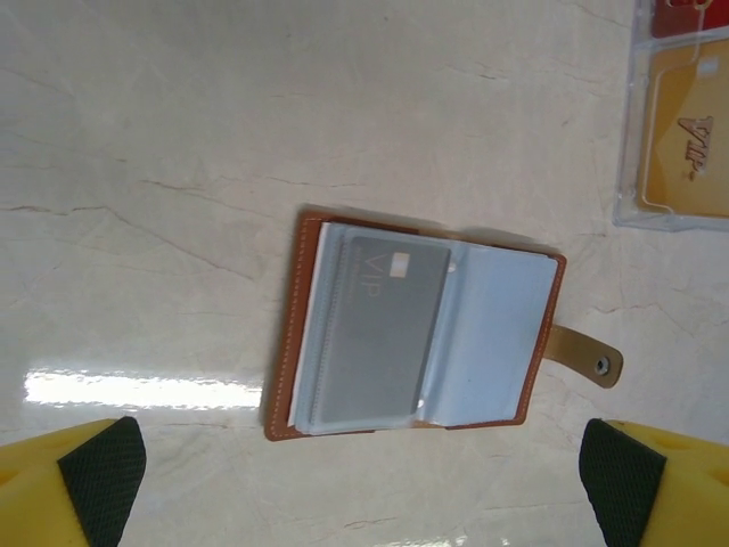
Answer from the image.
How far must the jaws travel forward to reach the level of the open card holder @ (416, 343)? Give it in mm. 111 millimetres.
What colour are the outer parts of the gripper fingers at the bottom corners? Yellow
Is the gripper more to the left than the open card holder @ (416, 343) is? Yes.
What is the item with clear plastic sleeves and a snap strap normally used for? It is used for storing and carrying cards.
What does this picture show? A small card wallet lies open on a marble-patterned surface between two gripper fingers, with a clear plastic case holding cards at the upper right.
